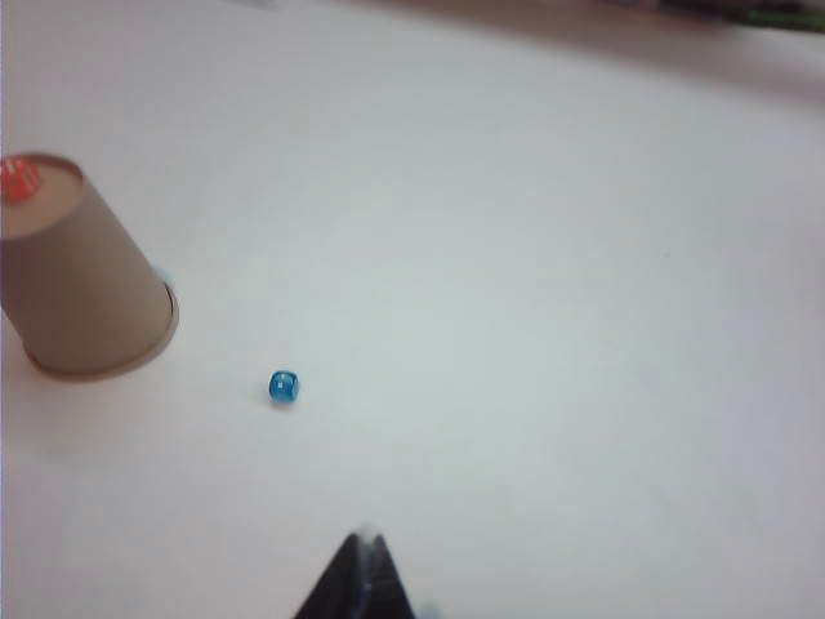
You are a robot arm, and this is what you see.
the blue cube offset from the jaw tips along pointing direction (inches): 6.3
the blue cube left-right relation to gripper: left
